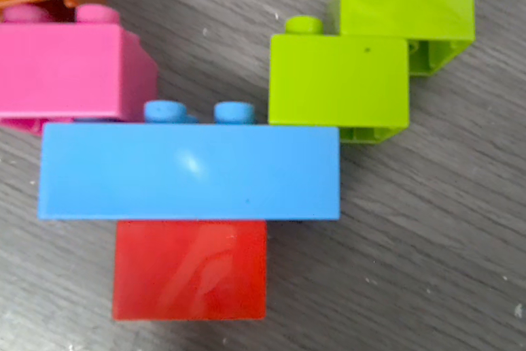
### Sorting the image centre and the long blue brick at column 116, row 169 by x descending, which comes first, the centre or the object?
the centre

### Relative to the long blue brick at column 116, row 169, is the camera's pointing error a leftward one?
no

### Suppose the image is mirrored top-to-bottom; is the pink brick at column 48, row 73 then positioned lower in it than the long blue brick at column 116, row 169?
yes

